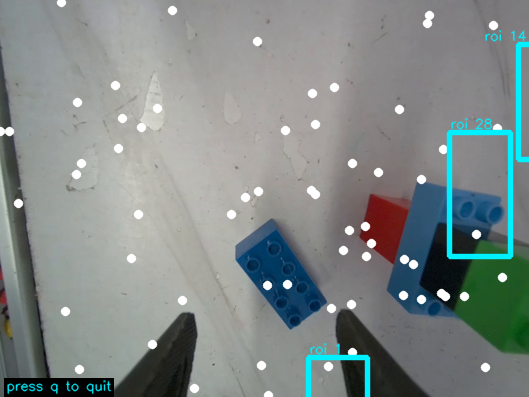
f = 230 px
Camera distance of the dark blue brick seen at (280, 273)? Roughly 15.2 centimeters.
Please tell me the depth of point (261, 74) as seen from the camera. The depth is 14.1 centimeters.
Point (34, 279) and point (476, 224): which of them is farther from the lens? Point (34, 279) is the farther one.
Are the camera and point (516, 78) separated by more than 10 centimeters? Yes
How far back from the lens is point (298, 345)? Estimated at 18.9 centimeters.
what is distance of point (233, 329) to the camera Around 17.9 centimeters.
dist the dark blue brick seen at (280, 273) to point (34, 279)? ~16.4 centimeters
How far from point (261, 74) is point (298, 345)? Estimated: 19.0 centimeters.
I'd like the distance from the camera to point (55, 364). It's roughly 16.8 centimeters from the lens.
